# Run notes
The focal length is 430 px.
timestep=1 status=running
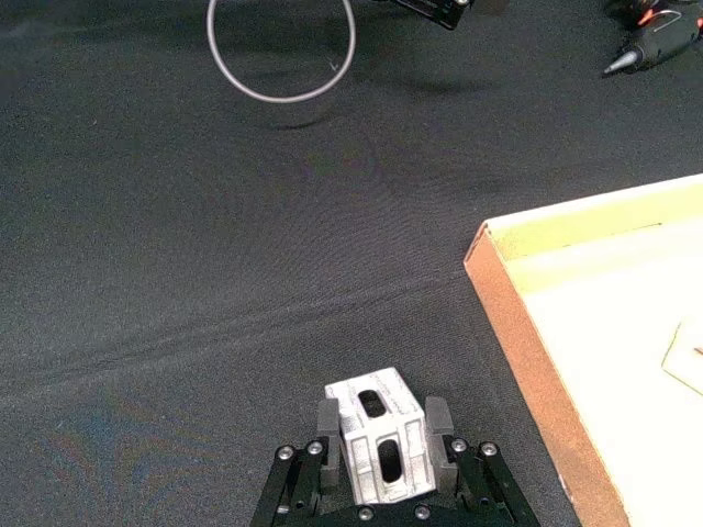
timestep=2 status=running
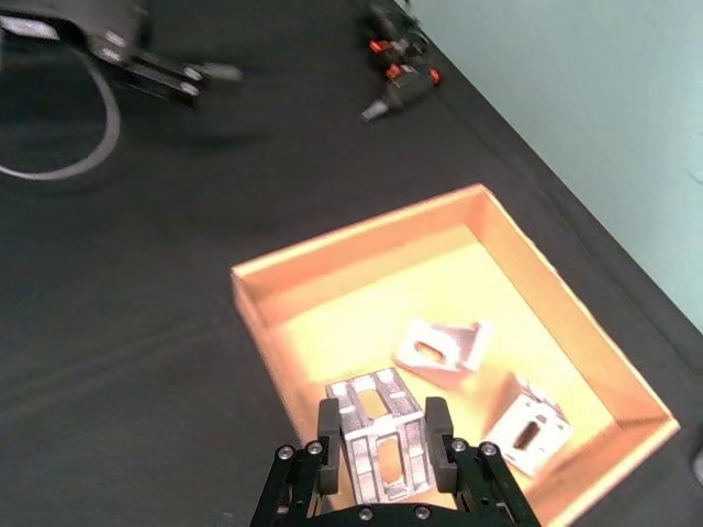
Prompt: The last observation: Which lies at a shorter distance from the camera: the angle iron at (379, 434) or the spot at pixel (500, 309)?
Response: The angle iron at (379, 434)

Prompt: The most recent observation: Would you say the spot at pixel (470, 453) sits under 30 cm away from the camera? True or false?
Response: True

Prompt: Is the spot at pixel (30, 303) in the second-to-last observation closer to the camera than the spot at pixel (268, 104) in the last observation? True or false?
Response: True

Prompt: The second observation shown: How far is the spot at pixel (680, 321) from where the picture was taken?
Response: Roughly 35.3 cm

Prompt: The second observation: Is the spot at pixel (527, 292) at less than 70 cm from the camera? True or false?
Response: True

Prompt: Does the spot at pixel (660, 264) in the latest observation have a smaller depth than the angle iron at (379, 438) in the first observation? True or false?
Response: False

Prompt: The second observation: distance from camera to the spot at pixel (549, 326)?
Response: Roughly 31.8 cm

